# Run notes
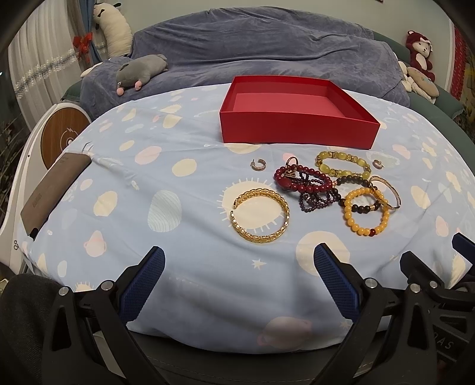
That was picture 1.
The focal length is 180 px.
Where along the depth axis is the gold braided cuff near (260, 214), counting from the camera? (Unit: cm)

roughly 17.7cm

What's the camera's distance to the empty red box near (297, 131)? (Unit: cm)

roughly 23.1cm

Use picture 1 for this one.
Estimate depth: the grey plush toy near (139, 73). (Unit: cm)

roughly 80.4cm

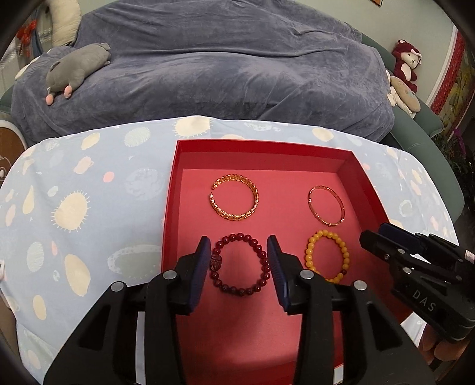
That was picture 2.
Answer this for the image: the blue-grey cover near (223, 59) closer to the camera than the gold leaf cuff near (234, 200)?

no

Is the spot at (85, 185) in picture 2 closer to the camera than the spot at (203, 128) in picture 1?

yes

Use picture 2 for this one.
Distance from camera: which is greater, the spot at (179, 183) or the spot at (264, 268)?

the spot at (179, 183)

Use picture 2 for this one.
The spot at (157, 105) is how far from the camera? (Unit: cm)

roughly 58.6cm

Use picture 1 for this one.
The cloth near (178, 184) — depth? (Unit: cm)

roughly 21.3cm

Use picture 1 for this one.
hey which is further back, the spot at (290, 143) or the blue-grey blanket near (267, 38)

the blue-grey blanket near (267, 38)

